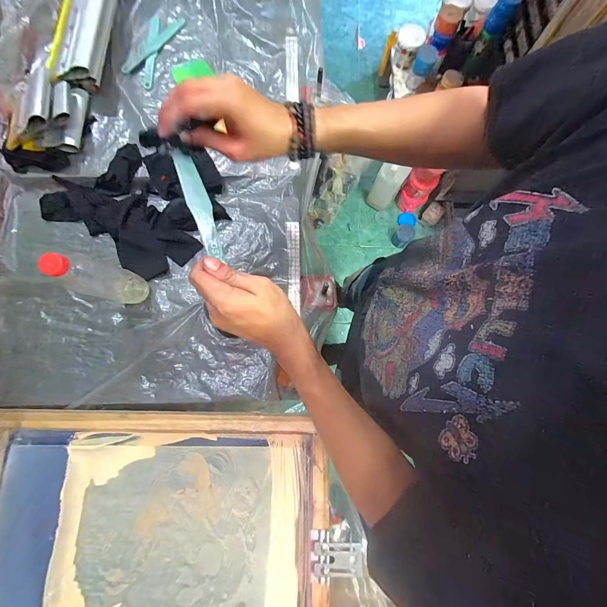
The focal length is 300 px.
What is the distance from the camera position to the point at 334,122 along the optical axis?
0.34 meters

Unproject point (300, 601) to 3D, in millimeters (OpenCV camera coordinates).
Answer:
(-6, 540, 540)

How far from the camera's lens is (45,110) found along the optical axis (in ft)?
2.24

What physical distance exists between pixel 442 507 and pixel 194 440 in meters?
0.46

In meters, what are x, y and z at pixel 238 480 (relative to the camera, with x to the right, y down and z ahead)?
(-0.126, 0.340, 0.573)

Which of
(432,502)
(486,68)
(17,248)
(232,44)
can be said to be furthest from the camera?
(486,68)

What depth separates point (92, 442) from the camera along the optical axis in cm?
58.9

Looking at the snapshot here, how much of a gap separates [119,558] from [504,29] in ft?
7.18

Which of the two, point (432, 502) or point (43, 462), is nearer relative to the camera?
point (432, 502)

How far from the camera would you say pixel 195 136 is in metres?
0.33

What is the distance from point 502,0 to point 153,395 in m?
1.92

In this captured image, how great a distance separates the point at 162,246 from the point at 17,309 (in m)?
0.33

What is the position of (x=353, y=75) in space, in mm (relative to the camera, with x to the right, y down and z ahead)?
(314, -1443, 1886)

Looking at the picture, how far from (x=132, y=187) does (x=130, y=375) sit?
42.3 cm

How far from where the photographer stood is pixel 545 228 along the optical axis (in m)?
0.20

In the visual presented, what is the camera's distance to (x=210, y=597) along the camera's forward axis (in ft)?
1.77

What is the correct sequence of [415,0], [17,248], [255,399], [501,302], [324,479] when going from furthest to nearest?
1. [415,0]
2. [17,248]
3. [255,399]
4. [324,479]
5. [501,302]

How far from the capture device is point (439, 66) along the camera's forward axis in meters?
1.41

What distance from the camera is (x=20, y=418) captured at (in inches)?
21.99

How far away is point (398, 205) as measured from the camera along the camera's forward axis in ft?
5.17

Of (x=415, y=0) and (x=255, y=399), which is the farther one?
(x=415, y=0)

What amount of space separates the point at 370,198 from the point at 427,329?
1419 millimetres
